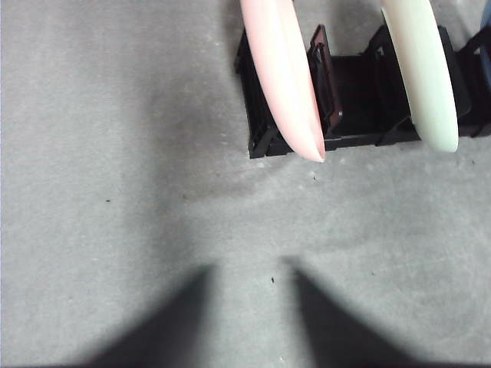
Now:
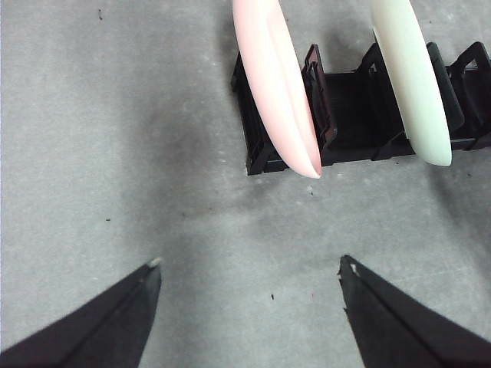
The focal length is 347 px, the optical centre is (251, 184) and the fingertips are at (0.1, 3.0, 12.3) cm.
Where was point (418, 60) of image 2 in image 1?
[429, 44]
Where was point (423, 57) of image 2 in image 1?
[434, 40]
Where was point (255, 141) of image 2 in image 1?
[258, 123]
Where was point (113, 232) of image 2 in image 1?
[113, 213]
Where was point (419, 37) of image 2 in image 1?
[431, 19]
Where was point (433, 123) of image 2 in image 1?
[440, 110]
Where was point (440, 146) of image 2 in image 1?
[447, 133]
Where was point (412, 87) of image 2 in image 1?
[421, 71]
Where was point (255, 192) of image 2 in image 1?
[256, 176]
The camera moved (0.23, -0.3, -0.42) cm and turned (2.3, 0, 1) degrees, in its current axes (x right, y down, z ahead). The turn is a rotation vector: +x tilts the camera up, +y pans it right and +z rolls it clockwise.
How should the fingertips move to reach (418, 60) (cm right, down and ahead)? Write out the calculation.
Match in image 1: (429, 44)
Lens distortion: small
Corrected for the turn = (429, 44) rotated by (-2.3, 0, -1) degrees = (424, 57)
Disparity in x = 424 − 418 = 6 px, too small to triangulate
Estimated depth ≈ 27.9 cm
Right of the camera ≈ 13.3 cm
Down from the camera ≈ -9.8 cm
From the fingertips = (right, down, depth) − fingertips = (13.3, -9.8, 27.9) − (0.1, 3.0, 12.3) = (13.2, -12.8, 15.6) cm
Between the fingers? no
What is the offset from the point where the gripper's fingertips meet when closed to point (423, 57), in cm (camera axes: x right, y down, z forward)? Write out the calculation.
Match in image 1: (434, 40)
Lens distortion: small
Corrected for the turn = (434, 40) rotated by (-2.3, 0, -1) degrees = (429, 53)
Disparity in x = 429 − 423 = 6 px, too small to triangulate
Estimated depth ≈ 27.7 cm
Right of the camera = (x − centre x) × depth / focal length = (423 − 251) × 27.7 / 347 = 13.7 cm
Down from the camera = (y − centre y) × depth / focal length = (57 − 184) × 27.7 / 347 = -10.1 cm
From the fingertips = (right, down, depth) − fingertips = (13.7, -10.1, 27.7) − (0.1, 3.0, 12.3) = (13.6, -13.1, 15.4) cm
Between the fingers? no
